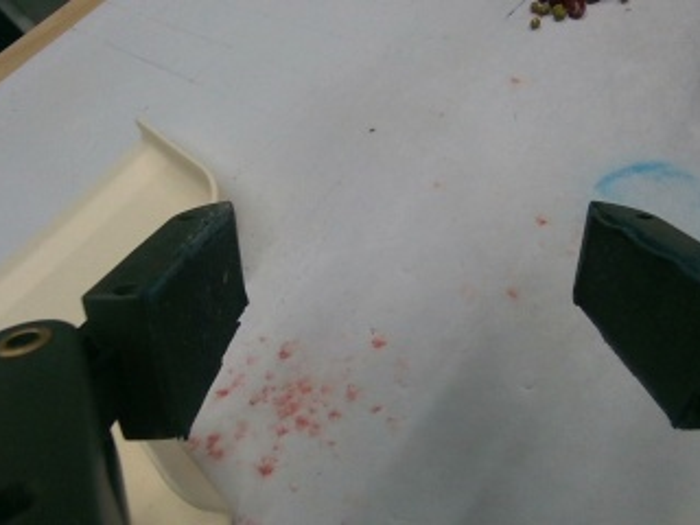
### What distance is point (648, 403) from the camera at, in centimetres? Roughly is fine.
12 centimeters

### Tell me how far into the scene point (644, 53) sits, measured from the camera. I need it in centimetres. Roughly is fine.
18 centimeters

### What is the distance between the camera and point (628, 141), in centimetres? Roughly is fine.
16 centimeters

